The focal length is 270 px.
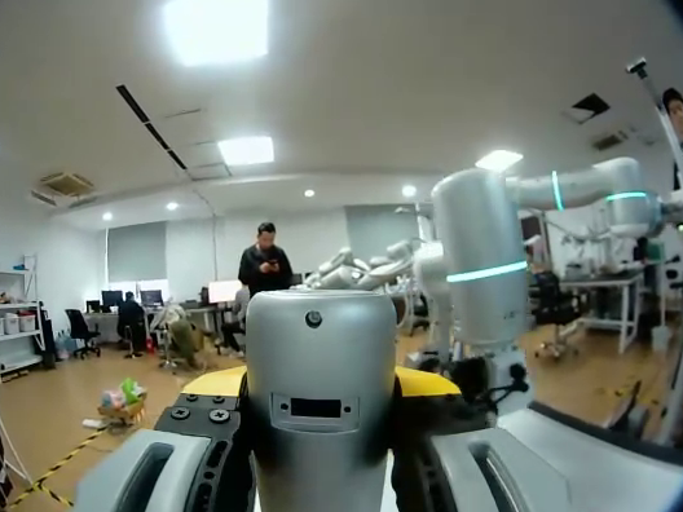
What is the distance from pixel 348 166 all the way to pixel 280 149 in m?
1.110

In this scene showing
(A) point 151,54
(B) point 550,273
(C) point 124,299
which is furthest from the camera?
(C) point 124,299

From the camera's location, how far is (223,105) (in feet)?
6.386

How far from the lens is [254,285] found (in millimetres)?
2726

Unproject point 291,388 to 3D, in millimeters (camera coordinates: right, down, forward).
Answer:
(-14, 38, 71)

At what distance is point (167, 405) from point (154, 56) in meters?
2.910

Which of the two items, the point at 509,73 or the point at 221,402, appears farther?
the point at 509,73

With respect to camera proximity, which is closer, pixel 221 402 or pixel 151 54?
pixel 221 402

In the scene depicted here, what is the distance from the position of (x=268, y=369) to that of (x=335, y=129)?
2985mm

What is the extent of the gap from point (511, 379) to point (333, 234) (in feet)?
15.404

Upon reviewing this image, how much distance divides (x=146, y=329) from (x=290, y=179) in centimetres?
356.1

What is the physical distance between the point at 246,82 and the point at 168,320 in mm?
3164

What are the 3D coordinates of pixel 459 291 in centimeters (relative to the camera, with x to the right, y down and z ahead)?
(12.6, 3.8, 27.2)

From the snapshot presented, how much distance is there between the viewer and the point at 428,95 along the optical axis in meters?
2.128

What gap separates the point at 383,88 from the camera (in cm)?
204.1

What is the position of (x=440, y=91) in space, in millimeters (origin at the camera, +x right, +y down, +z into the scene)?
(924, -1494, 2056)

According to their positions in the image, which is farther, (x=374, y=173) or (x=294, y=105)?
(x=374, y=173)

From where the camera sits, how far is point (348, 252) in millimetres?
2340

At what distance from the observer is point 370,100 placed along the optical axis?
2216 mm

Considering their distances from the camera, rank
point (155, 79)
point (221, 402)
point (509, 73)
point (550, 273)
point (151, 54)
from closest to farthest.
point (221, 402) < point (151, 54) < point (155, 79) < point (509, 73) < point (550, 273)

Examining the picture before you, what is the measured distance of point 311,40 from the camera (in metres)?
1.400

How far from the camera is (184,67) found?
1.350 m

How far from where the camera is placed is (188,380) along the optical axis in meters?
2.661
